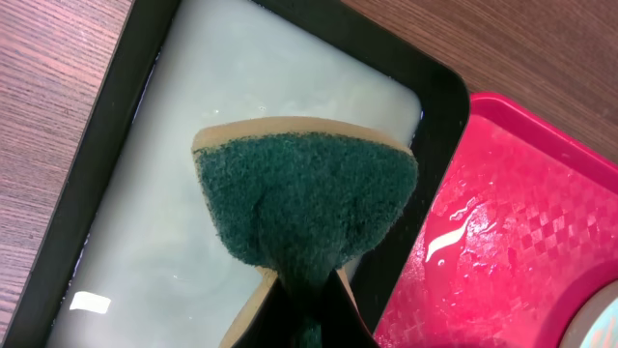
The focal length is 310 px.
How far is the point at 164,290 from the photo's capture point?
0.202 meters

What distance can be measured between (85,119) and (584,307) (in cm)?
43.8

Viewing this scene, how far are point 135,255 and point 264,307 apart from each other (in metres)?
0.161

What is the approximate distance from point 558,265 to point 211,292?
11.82 inches

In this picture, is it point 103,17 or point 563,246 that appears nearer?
point 103,17

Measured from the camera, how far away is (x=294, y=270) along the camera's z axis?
78mm

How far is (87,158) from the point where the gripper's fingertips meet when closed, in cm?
12.7

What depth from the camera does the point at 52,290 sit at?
170 millimetres

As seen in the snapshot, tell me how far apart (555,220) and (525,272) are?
5.2 centimetres

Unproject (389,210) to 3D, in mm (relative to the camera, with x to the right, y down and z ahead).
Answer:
(21, 9, 82)

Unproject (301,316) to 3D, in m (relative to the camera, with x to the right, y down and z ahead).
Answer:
(-0.002, 0.037, 0.081)

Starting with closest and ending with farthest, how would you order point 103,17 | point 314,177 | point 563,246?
1. point 314,177
2. point 103,17
3. point 563,246

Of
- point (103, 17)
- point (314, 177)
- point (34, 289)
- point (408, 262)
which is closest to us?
point (314, 177)

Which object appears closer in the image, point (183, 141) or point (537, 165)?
point (183, 141)

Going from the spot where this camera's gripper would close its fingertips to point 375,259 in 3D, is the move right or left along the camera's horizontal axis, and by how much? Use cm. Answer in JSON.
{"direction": "right", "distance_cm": 4.7}

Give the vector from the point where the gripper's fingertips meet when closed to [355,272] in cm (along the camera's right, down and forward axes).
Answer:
(3.5, 3.8, 13.6)

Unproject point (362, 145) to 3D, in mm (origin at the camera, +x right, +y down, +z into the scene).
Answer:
(12, -7, 72)

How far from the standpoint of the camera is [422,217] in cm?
19.6

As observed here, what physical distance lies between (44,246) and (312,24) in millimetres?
183

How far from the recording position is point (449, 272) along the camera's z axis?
0.254 m

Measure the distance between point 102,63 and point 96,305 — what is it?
147 millimetres

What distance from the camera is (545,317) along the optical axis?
28.8cm

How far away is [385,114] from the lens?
0.721 feet

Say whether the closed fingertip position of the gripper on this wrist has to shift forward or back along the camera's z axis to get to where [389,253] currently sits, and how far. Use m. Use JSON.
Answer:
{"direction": "forward", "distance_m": 0.114}

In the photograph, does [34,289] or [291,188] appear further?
[34,289]

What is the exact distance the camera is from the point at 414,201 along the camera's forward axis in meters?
0.205

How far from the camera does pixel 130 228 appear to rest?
191 millimetres
